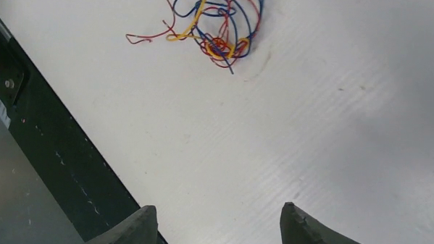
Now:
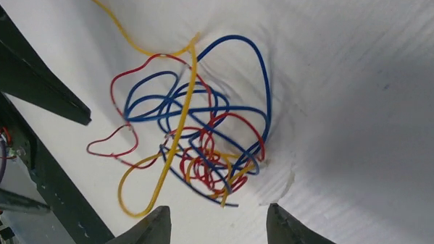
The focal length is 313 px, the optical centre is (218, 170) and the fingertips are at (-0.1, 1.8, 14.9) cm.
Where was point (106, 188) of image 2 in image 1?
[108, 101]
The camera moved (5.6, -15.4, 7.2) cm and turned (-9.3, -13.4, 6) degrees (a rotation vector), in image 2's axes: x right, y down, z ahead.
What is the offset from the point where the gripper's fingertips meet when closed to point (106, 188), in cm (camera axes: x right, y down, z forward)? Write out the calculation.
Same point in image 1: (108, 101)
Lens distortion: small
Without the rotation = (108, 101) rotated by (9.3, 13.4, -6) degrees = (173, 59)
Disparity in y = 59 − 188 = -129 px
Pixels from centre = 59 − 170 = -111 px
Depth = (focal length × move down − pixels from centre × move ahead) / disparity = (313 × (-15.4) − (-111) × 7.2) / (-129) = (-4820.2 − (-799.2)) / (-129) = -4021 / (-129) = 31.2 cm
Right of the camera = (x − centre x) × depth / focal length = (106 − 218) × 31.2 / 313 = -11.2 cm
Down from the camera = (y − centre y) × depth / focal length = (188 − 170) × 31.2 / 313 = 1.8 cm
From the fingertips = (right, down, depth) − fingertips = (-11.2, 1.8, 31.2) − (-0.1, 1.8, 14.9) = (-11.1, 0.0, 16.3) cm
If I closed now, would that point be between the fingertips? no
